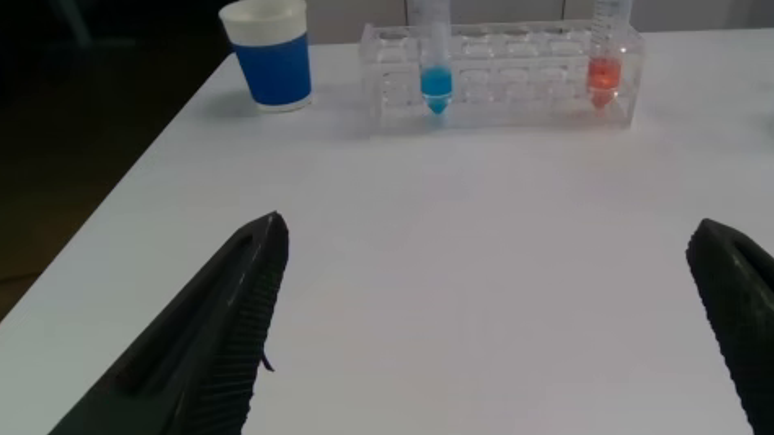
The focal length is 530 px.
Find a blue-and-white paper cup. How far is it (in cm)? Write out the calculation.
Position in the image: (264, 39)
Endpoints: (236, 55), (306, 51)
Span in the image = √((306 - 236)² + (55 - 51)²) = 70 px
Actual span ≈ 6.3 cm
Distance = focal length · actual span / span in the image = 530 · 6.3 / 70 = 47.7 cm
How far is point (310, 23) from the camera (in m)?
1.234
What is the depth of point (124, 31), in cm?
315.2
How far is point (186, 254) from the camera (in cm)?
35.8
